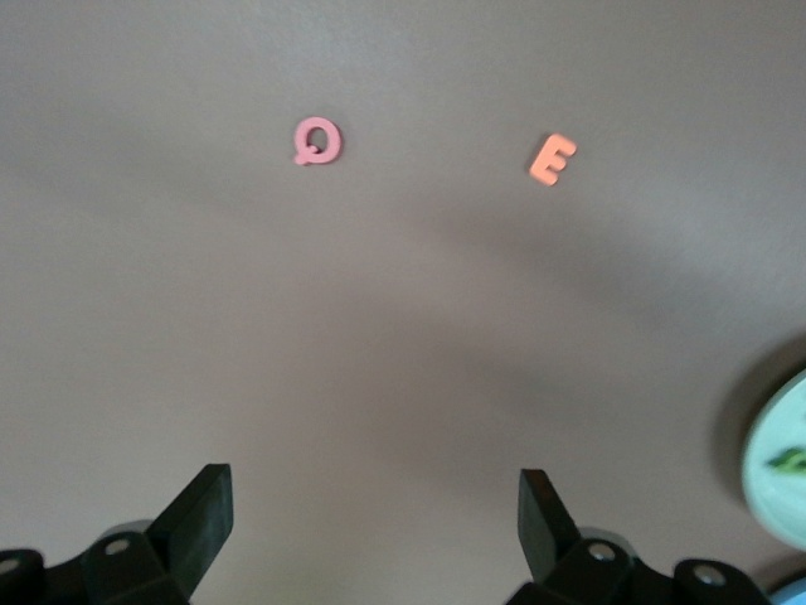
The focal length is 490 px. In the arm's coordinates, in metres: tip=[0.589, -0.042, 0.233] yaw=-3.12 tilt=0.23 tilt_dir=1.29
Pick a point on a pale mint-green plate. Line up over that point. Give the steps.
Pale mint-green plate: at (773, 465)
Spot straight below the gripper: (413, 296)
Error right in the picture ≈ 0.300 m
Error up in the picture ≈ -0.146 m
Picture right, in the arm's axes = (cos(yaw), sin(yaw)) = (cos(-3.12), sin(-3.12)) = (-1.000, -0.022)
Picture up, in the arm's axes = (-sin(yaw), cos(yaw)) = (0.022, -1.000)
Move = error right · picture right + error up · picture up = 0.300 · (-1.000, -0.022) + (-0.146) · (0.022, -1.000) = (-0.303, 0.139) m
Goal = tip + move = (0.589, -0.042) + (-0.303, 0.139) = (0.286, 0.097) m
Distance to move = √((-0.303)² + 0.139²) = 0.333 m
Lined up before the move (within 0.02 m)? 0.333 ≥ 0.02, so no
